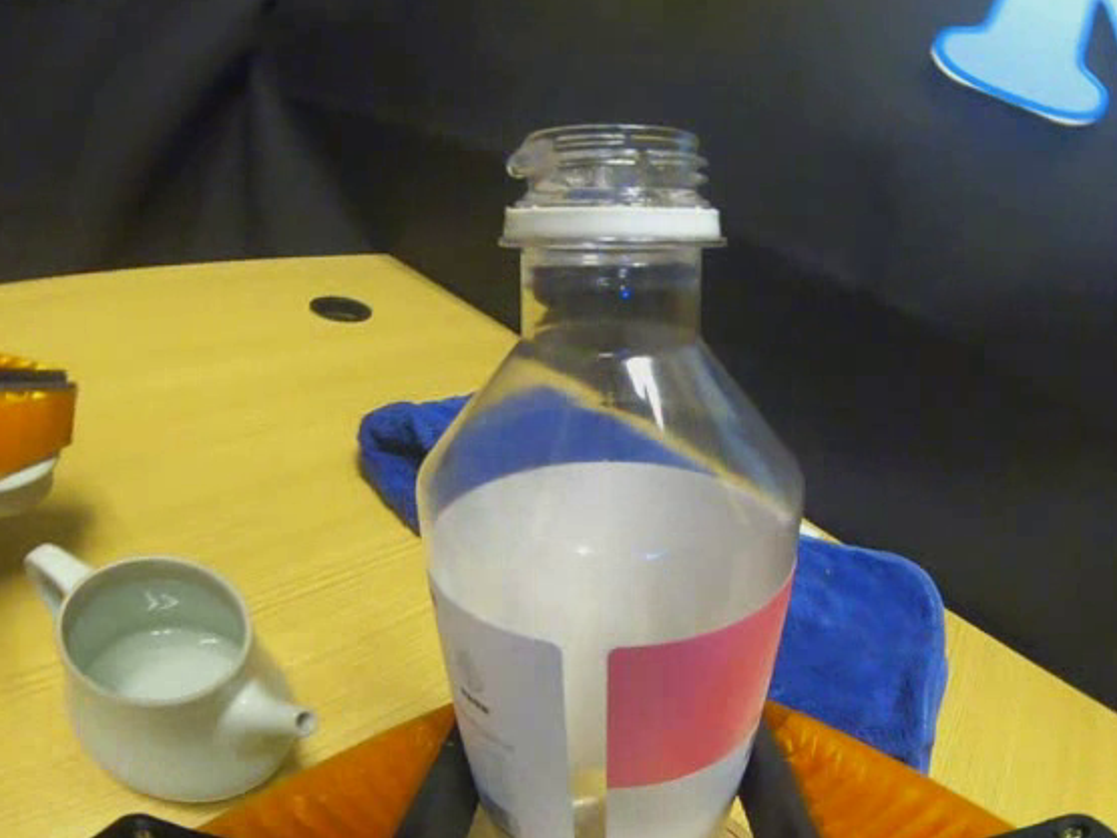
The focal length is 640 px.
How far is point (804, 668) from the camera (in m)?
0.235
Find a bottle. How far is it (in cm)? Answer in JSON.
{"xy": [611, 481], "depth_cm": 7.5}
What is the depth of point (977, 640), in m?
0.351
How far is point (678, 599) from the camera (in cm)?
7.4
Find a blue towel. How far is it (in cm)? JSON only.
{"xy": [862, 648], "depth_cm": 24.0}
